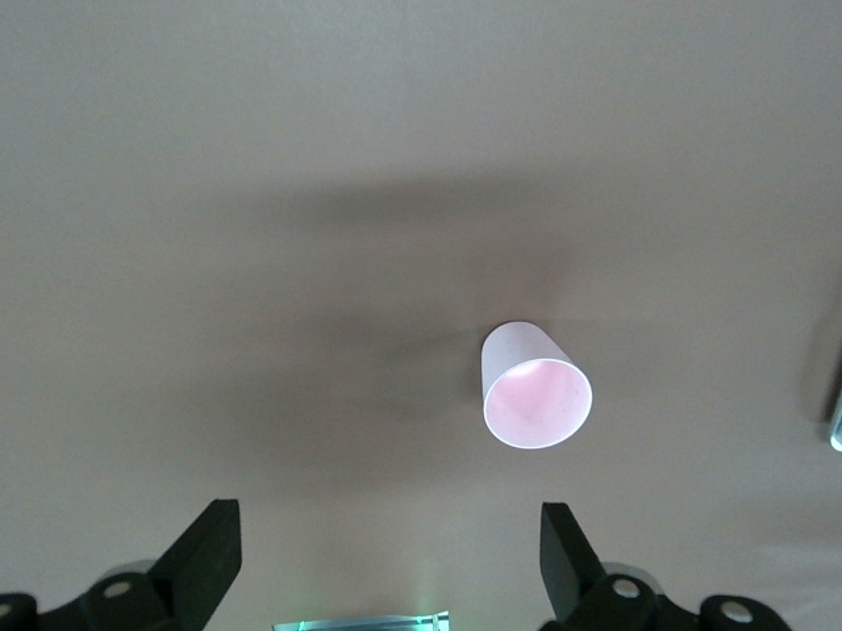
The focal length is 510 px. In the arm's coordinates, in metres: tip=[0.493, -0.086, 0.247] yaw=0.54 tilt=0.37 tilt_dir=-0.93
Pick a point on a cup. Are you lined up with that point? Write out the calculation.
Cup: pixel (536, 393)
Going straight down, the gripper lands at: (397, 259)
Offset right in the picture ~ 0.106 m
Offset up in the picture ~ -0.105 m
Picture right, in the arm's axes = (cos(yaw), sin(yaw)) = (cos(0.54), sin(0.54)) = (0.858, 0.514)
Picture up, in the arm's axes = (-sin(yaw), cos(yaw)) = (-0.514, 0.858)
Move = offset right * picture right + offset up * picture up = 0.106 * (0.858, 0.514) + (-0.105) * (-0.514, 0.858) = (0.145, -0.036) m
Target = tip + move = (0.493, -0.086) + (0.145, -0.036) = (0.638, -0.122) m
Distance to move = sqrt(0.145**2 + (-0.036)**2) = 0.149 m
Lined up (within 0.02 m)? 0.149 >= 0.02, so no
